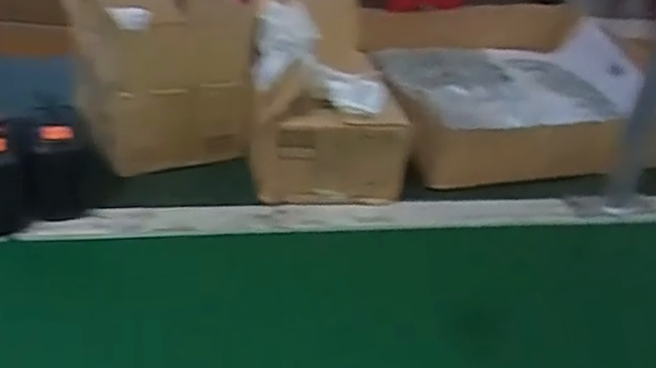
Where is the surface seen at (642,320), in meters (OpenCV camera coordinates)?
(0.353, 0.153, 0.855)

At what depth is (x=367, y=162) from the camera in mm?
816

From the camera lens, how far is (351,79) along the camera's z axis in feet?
2.825

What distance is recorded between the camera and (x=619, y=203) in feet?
2.852

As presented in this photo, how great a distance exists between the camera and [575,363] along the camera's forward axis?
2.910ft

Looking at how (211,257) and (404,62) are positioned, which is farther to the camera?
(404,62)

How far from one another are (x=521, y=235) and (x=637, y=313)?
0.153 m

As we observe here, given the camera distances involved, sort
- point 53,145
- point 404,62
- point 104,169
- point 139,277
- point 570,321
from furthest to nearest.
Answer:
point 404,62, point 570,321, point 104,169, point 53,145, point 139,277

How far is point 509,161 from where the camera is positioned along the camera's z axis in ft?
2.890

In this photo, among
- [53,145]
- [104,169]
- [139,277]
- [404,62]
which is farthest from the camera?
[404,62]

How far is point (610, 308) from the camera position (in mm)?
887

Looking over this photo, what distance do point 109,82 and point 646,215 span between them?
628 mm

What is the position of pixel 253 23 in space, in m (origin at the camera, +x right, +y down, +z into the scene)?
(-0.083, -0.179, 0.821)

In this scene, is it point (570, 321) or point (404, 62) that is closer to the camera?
point (570, 321)

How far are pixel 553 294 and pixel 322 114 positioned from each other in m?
0.392

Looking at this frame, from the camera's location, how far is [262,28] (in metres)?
0.814

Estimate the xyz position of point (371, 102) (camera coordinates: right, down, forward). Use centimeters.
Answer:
(4.7, -8.8, 80.2)

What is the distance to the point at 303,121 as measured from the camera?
74.8 centimetres

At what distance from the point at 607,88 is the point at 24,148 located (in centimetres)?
90.4

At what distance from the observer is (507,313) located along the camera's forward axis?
0.908 m

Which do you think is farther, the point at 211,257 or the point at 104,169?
the point at 104,169

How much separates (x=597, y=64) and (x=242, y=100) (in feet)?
2.129

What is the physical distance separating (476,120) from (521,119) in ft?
0.188
